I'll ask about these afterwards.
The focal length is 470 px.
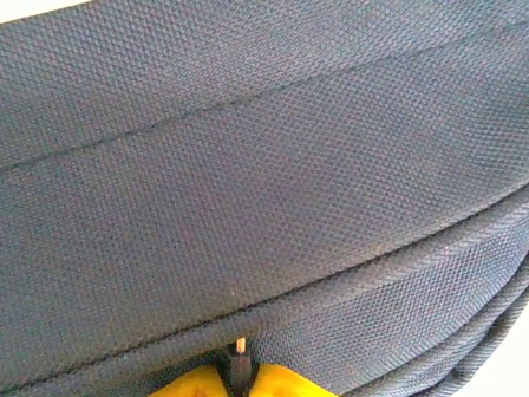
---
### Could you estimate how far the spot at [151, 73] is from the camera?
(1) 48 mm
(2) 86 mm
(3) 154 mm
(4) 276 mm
(2) 86 mm

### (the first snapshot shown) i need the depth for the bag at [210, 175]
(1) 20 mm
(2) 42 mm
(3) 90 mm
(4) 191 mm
(3) 90 mm

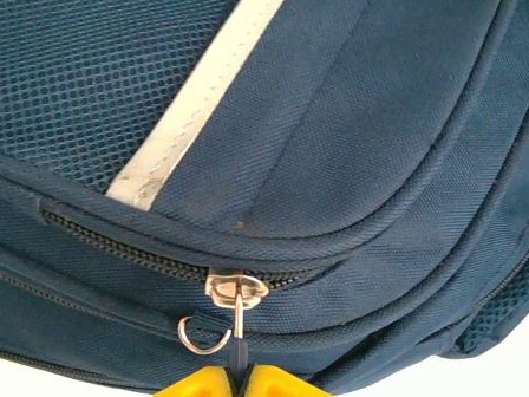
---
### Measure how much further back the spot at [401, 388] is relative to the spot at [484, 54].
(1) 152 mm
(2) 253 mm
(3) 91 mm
(3) 91 mm

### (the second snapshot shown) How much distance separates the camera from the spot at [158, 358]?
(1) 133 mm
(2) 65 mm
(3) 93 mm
(1) 133 mm

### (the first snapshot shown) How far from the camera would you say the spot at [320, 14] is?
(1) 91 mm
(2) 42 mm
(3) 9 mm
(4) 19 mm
(1) 91 mm

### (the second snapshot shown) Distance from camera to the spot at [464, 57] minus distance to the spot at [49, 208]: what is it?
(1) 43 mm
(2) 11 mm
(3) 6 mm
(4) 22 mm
(1) 43 mm

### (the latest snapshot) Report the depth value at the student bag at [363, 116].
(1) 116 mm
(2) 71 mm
(1) 116 mm

